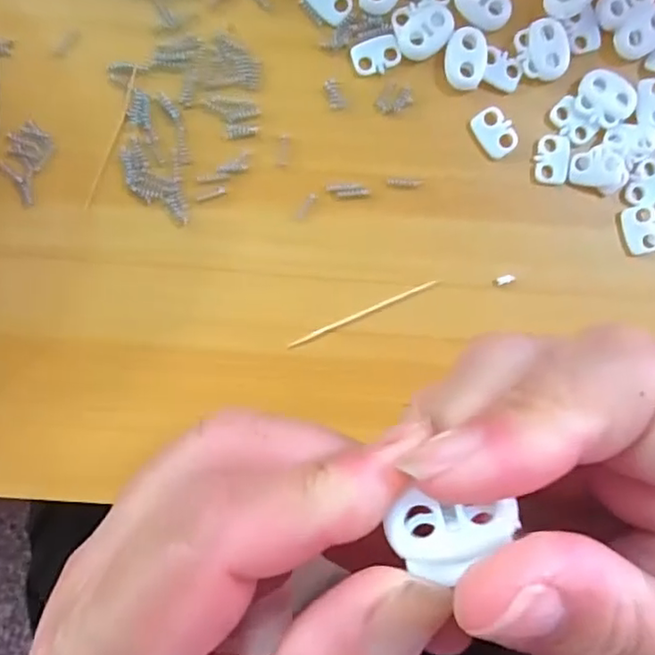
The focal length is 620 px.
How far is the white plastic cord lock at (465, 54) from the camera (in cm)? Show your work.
Opposite edges: (466, 26), (466, 91)
Physical size ≈ 2.4 cm
Size in the image = 91 − 26 = 65 px
Distance from the camera = focal length × physical size ÷ size in the image = 620 × 2.4 ÷ 65 = 22.9 cm
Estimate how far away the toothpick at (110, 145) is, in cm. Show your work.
Opposite edges: (138, 67), (88, 208)
Physical size ≈ 5.6 cm
Size in the image = √((138 − 88)² + (208 − 67)²) = 150 px
Distance from the camera = focal length × physical size ÷ size in the image = 620 × 5.6 ÷ 150 = 23.1 cm
